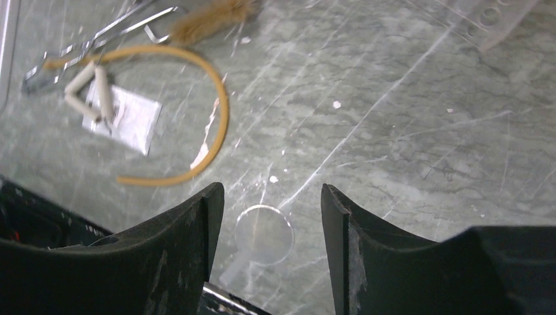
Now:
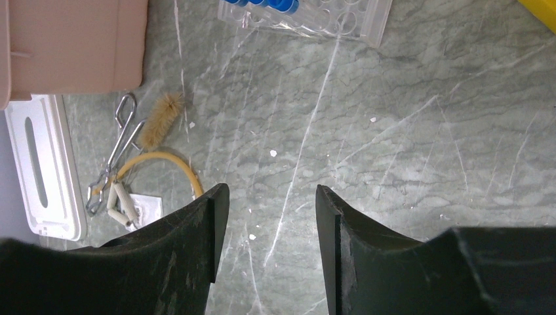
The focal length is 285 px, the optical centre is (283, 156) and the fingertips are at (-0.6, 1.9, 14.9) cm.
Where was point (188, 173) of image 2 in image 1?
[219, 89]
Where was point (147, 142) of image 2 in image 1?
[180, 36]
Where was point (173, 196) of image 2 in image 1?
[181, 108]
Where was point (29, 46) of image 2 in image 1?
out of view
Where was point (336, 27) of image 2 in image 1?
[455, 17]
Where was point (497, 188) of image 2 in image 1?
[522, 196]
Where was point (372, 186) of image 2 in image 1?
[423, 166]
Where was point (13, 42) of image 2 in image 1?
out of view
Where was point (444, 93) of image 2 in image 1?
[516, 111]
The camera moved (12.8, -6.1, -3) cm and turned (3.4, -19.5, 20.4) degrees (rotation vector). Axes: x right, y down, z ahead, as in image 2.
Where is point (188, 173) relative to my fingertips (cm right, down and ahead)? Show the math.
In image 1: (219, 89)
Lens distortion: small
With the camera's turn undone = (219, 89) rotated by (-3.4, 19.5, -20.4) degrees = (300, 117)
Parallax in x = 300 - 188 = 112 px
Pixels from centre = 300 - 283 = 17 px
Depth = (focal length * move right - pixels from centre * move ahead) / parallax = (285 * 12.8 - 17 * (-3)) / 112 = (3648 - (-51)) / 112 = 3699 / 112 = 33.0 cm
Right of the camera = (x - centre x) * depth / focal length = (188 - 283) * 33.0 / 285 = -11.0 cm
Down from the camera = (y - centre y) * depth / focal length = (173 - 156) * 33.0 / 285 = 2.0 cm
From the fingertips = (right, down, depth) - fingertips = (-11.0, 2.0, 33.0) - (-0.6, 1.9, 14.9) = (-10.4, 0.1, 18.1) cm
Between the fingers? no
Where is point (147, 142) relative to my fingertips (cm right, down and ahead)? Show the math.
In image 1: (180, 36)
Lens distortion: small
With the camera's turn undone = (180, 36) rotated by (-3.4, 19.5, -20.4) degrees = (252, 86)
Parallax in x = 252 - 147 = 105 px
Pixels from centre = 252 - 283 = -31 px
Depth = (focal length * move right - pixels from centre * move ahead) / parallax = (285 * 12.8 - (-31) * (-3)) / 105 = (3648 - 93) / 105 = 3555 / 105 = 33.9 cm
Right of the camera = (x - centre x) * depth / focal length = (147 - 283) * 33.9 / 285 = -16.2 cm
Down from the camera = (y - centre y) * depth / focal length = (142 - 156) * 33.9 / 285 = -1.7 cm
From the fingertips = (right, down, depth) - fingertips = (-16.2, -1.7, 33.9) - (-0.6, 1.9, 14.9) = (-15.6, -3.6, 19.0) cm
Between the fingers? no
